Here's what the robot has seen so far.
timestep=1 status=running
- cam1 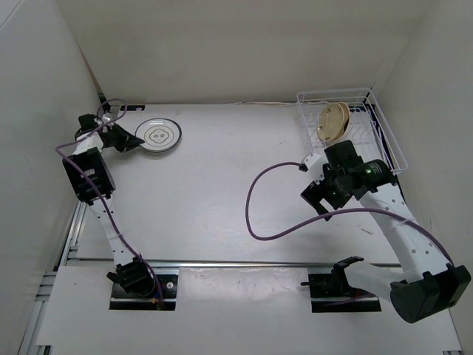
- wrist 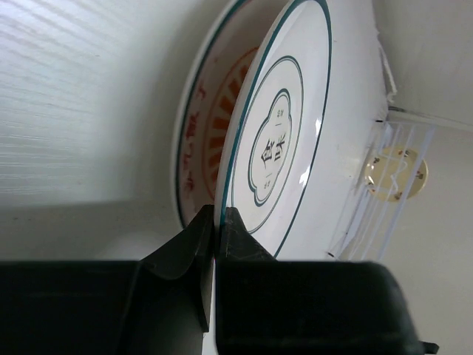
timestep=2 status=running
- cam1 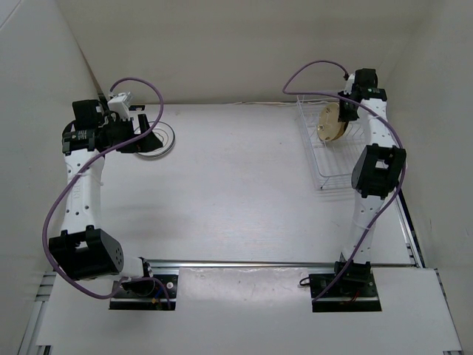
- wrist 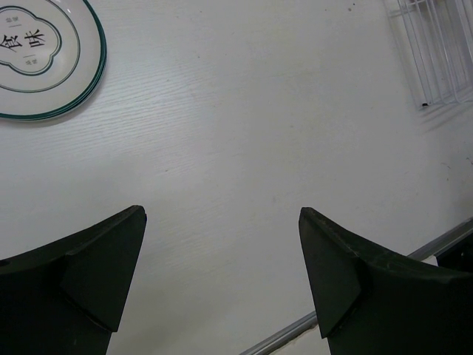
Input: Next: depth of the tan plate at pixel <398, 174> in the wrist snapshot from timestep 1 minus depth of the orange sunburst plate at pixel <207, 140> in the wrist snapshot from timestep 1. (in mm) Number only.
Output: 589
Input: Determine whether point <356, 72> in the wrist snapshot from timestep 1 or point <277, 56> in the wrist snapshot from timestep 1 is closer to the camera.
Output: point <277, 56> in the wrist snapshot from timestep 1
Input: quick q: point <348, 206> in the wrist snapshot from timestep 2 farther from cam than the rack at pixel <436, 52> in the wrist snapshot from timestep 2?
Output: No
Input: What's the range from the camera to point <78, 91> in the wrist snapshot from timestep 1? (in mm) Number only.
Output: 99
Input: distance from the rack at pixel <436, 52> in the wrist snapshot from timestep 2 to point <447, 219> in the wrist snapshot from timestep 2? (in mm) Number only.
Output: 355
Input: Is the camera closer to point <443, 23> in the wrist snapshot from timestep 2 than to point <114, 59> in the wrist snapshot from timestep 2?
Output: No
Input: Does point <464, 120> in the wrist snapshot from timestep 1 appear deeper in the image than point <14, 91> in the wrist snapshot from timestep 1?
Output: Yes
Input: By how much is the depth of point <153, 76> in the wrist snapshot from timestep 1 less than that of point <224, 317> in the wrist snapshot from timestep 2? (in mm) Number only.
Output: 302
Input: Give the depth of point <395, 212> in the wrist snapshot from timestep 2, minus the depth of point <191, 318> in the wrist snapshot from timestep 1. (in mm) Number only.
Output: 487
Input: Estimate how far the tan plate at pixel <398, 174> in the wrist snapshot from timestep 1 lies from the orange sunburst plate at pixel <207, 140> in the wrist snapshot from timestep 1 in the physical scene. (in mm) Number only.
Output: 736
